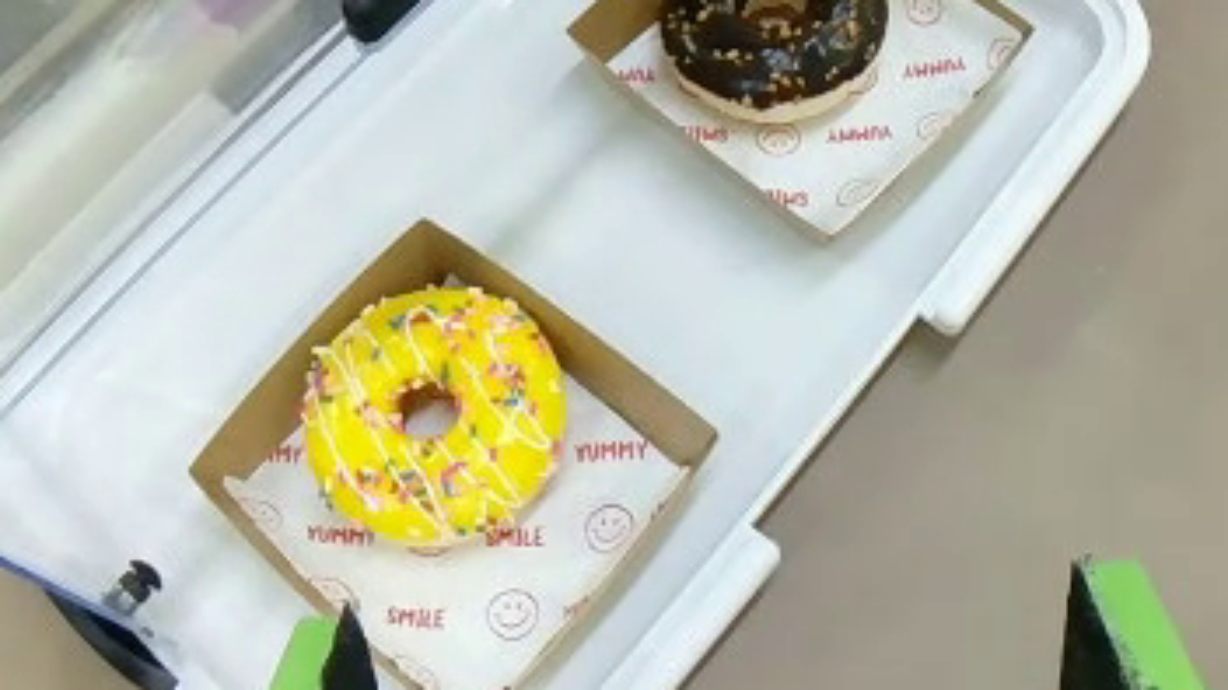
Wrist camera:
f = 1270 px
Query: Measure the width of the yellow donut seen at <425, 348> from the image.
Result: roughly 3.6 in
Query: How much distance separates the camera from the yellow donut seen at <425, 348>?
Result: roughly 17.2 in
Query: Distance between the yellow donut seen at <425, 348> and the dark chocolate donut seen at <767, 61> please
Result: roughly 6.8 in
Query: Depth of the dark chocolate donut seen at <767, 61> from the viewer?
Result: roughly 19.3 in
